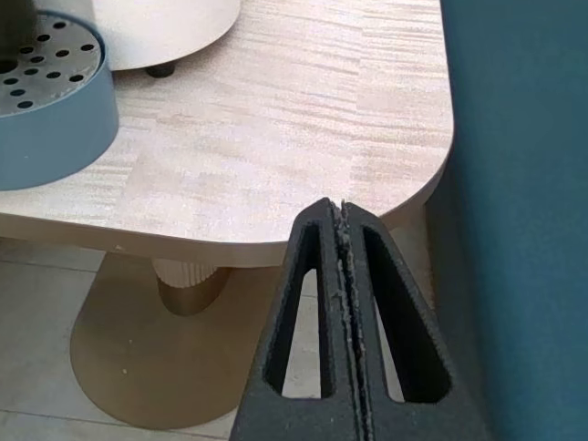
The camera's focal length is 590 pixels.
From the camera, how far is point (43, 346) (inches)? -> 40.2 in
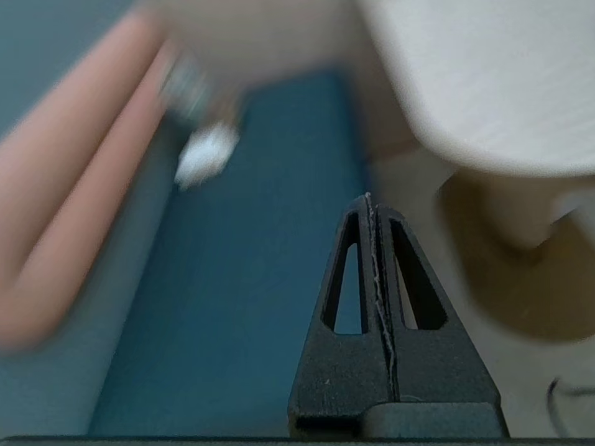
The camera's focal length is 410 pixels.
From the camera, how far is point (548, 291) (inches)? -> 38.1 in
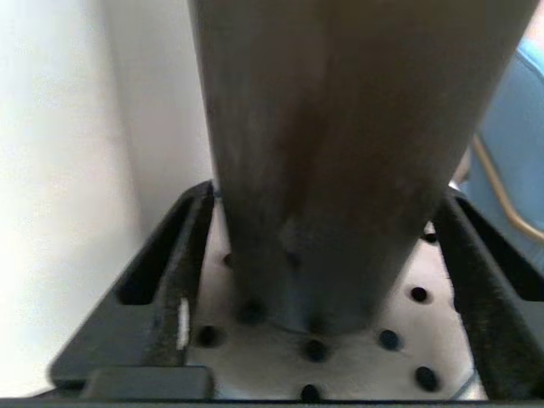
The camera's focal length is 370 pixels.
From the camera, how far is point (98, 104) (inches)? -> 4.5 in
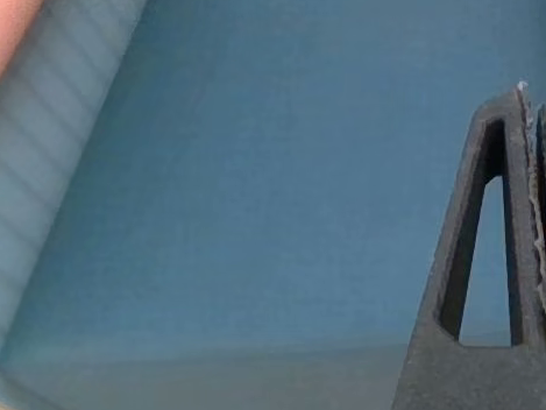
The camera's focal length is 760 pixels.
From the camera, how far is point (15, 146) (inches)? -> 33.1 in
